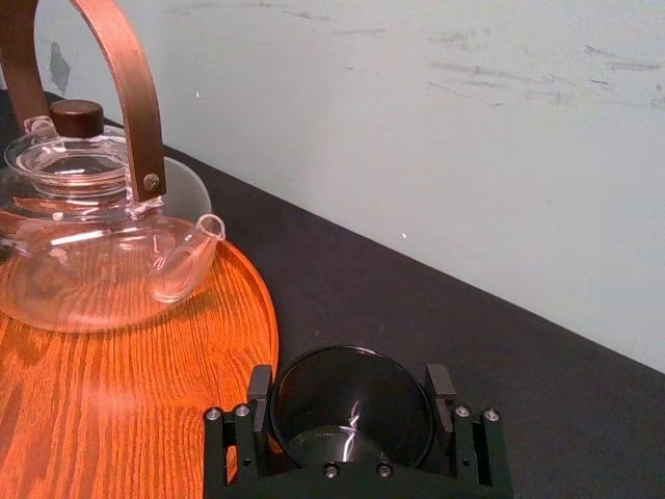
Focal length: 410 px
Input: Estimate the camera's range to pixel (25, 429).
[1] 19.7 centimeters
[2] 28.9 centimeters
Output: 1
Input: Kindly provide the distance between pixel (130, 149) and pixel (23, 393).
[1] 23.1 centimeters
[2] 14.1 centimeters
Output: 2
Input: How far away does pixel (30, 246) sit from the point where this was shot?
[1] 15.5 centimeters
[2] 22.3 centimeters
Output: 2
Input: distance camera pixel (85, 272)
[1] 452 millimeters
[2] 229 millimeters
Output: 2
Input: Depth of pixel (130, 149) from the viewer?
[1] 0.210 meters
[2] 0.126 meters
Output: 1
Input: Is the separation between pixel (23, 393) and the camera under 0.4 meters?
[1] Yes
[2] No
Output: 1
